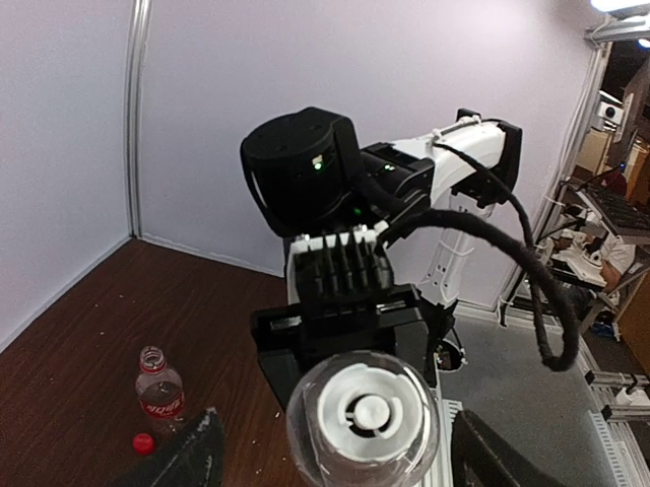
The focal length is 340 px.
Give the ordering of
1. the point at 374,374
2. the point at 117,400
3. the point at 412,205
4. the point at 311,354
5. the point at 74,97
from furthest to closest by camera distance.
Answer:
the point at 74,97 > the point at 117,400 > the point at 412,205 > the point at 311,354 > the point at 374,374

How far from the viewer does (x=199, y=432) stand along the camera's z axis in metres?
0.076

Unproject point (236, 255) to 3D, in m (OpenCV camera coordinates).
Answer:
(-0.248, 0.004, 0.843)

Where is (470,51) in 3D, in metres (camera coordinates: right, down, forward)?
(0.273, -0.404, 0.563)

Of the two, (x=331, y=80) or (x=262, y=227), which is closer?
(x=331, y=80)

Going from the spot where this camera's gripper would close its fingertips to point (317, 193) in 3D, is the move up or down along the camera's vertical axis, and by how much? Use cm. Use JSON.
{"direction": "up", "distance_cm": 9.0}

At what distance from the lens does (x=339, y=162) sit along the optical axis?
0.706 ft

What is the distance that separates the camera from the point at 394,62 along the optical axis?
1.963ft

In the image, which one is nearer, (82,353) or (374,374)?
(374,374)

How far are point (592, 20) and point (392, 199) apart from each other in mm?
721

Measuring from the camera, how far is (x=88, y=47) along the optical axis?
0.489 metres

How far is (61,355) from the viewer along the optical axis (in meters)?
0.447

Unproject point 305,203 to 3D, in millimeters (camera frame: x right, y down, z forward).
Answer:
(-18, -31, 208)

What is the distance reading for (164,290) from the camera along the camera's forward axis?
2.184 ft

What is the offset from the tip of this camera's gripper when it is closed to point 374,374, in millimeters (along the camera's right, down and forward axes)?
(11, -17, 3)

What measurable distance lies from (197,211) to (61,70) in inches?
18.75

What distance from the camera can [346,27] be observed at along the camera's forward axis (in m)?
0.579

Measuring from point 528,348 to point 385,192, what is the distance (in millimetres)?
689

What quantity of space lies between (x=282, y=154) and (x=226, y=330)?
1.642ft

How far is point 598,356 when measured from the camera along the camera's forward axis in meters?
1.841

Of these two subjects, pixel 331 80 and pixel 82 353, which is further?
pixel 331 80

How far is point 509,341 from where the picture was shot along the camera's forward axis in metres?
0.728

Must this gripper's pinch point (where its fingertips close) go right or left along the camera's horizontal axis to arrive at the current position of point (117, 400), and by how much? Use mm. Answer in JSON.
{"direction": "left", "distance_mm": 333}

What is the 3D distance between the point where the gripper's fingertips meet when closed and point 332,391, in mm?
13

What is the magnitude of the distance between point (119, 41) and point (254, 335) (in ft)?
2.595

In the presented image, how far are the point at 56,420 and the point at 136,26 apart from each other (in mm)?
819

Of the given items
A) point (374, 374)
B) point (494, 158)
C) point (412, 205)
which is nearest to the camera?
point (374, 374)
